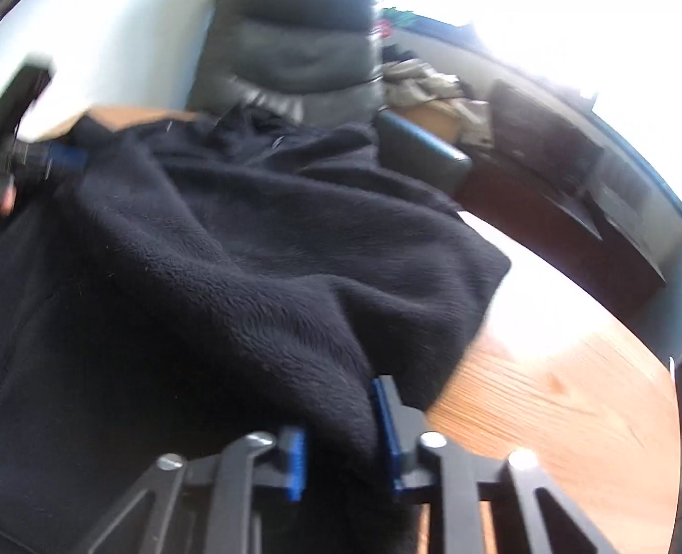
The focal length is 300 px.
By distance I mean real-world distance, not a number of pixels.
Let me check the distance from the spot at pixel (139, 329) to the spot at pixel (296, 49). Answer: 91.8cm
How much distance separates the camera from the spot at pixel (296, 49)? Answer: 70.1cm
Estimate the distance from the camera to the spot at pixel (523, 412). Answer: 17.3cm
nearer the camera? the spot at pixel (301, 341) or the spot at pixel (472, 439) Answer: the spot at pixel (301, 341)
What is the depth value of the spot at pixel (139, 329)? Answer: 13.9cm
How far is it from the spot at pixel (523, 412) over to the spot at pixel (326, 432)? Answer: 17.2cm
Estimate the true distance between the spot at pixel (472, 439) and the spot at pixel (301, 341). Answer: 13.6cm
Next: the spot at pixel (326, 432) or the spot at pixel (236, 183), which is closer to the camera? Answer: the spot at pixel (326, 432)
